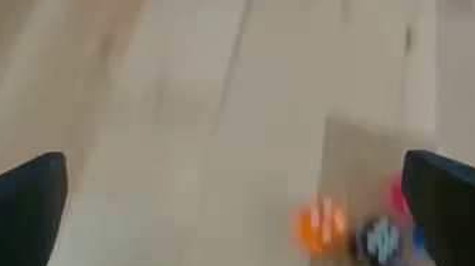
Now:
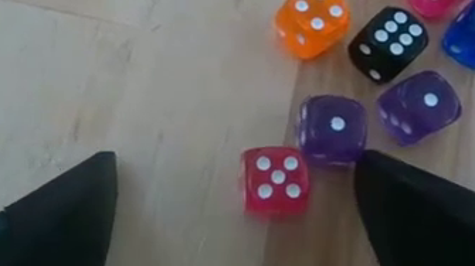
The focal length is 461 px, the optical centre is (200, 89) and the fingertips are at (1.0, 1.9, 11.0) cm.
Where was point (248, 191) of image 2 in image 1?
out of view
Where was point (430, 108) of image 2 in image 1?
out of view
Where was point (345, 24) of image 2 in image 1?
[344, 225]
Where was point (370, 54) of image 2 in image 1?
[364, 258]
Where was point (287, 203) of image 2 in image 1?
out of view
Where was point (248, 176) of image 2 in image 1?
out of view
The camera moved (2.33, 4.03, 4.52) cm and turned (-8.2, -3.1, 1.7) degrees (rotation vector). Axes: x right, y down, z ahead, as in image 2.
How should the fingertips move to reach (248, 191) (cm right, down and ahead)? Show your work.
In image 1: out of view, so can't triangulate
Depth ≈ 10.2 cm
Right of the camera = (x - centre x) × depth / focal length = (248 - 200) × 10.2 / 461 = 1.1 cm
Down from the camera = (y - centre y) × depth / focal length = (191 - 89) × 10.2 / 461 = 2.3 cm
Offset = (right, down, depth) - fingertips = (1.1, 2.3, 10.2) - (1.0, 1.9, 11.0) = (0.1, 0.4, -0.8) cm
Between the fingers? yes
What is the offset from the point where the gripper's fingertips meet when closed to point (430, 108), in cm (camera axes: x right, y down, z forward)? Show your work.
In image 1: out of view, so can't triangulate
Depth ≈ 10.3 cm
Right of the camera = (x - centre x) × depth / focal length = (430 - 200) × 10.3 / 461 = 5.1 cm
Down from the camera = (y - centre y) × depth / focal length = (108 - 89) × 10.3 / 461 = 0.4 cm
Offset = (right, down, depth) - fingertips = (5.1, 0.4, 10.3) - (1.0, 1.9, 11.0) = (4.1, -1.5, -0.7) cm
Between the fingers? maybe
